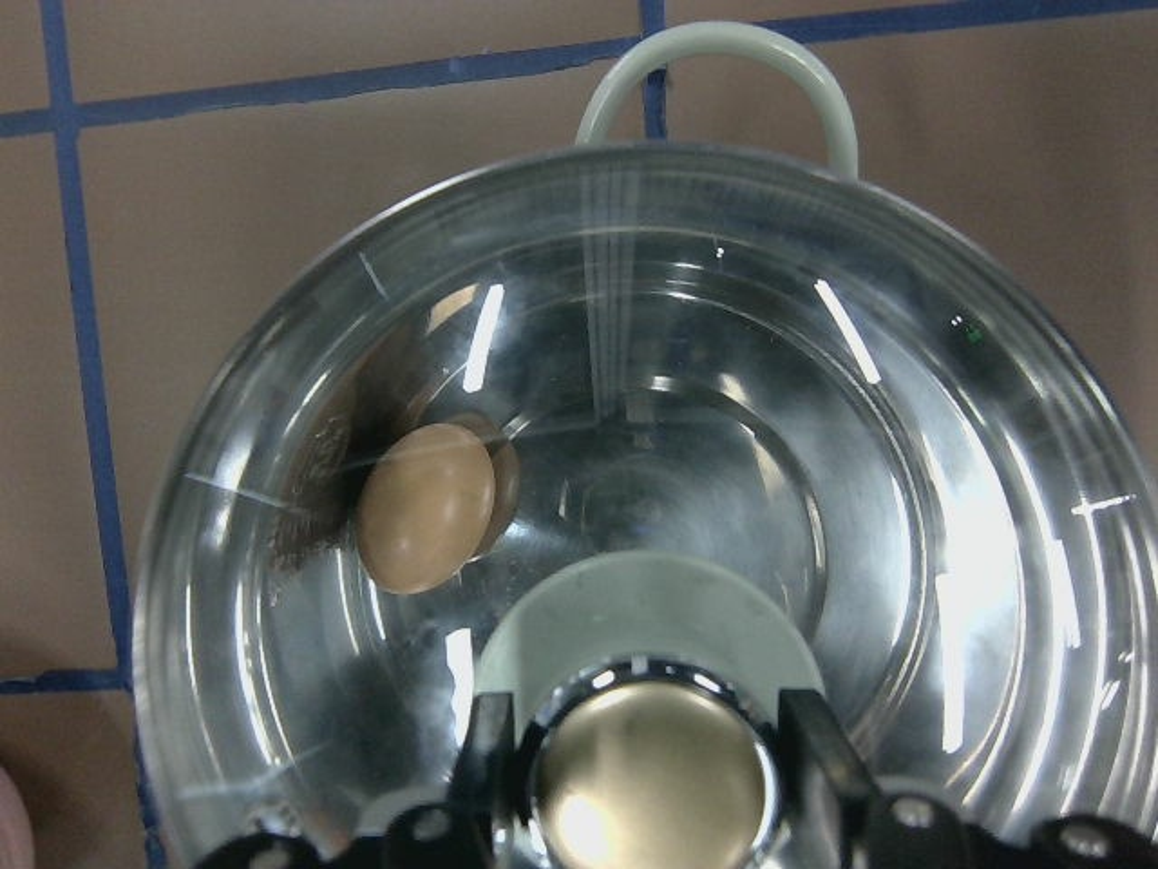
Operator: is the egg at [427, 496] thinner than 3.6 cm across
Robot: nope
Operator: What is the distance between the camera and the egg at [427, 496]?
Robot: 27 cm
